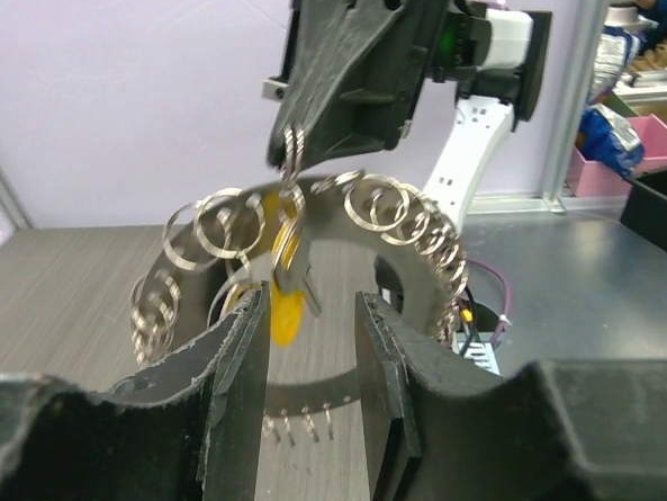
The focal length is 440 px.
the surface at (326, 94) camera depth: 16 cm
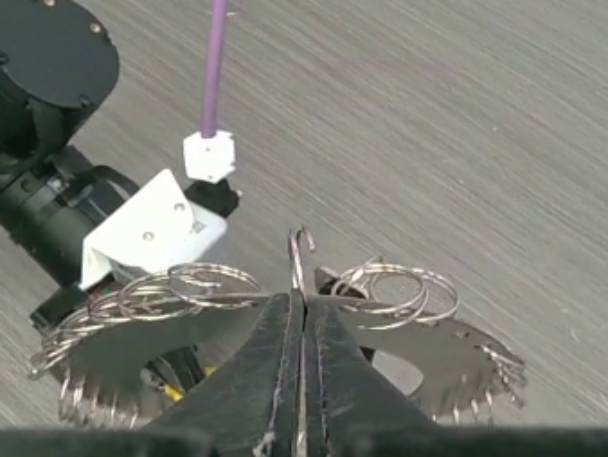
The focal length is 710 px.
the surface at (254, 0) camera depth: 63 cm
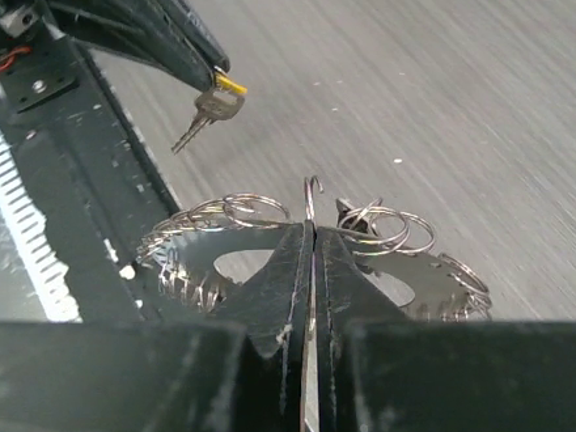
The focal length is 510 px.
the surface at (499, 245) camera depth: 43 cm
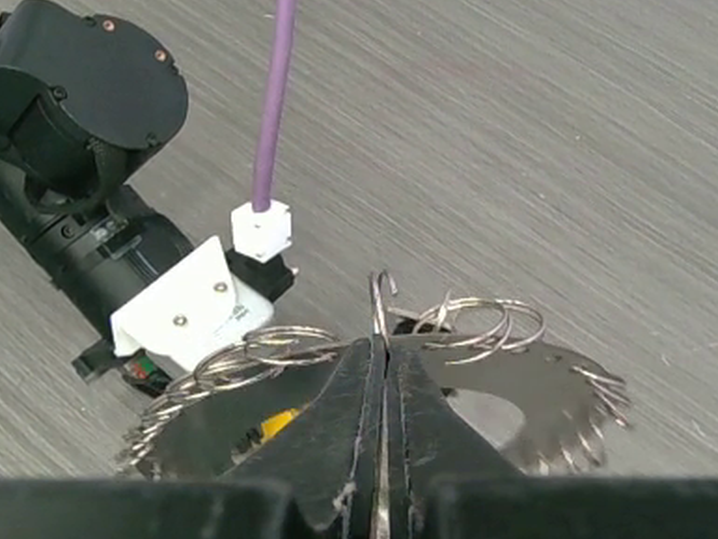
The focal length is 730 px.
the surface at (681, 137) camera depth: 56 cm
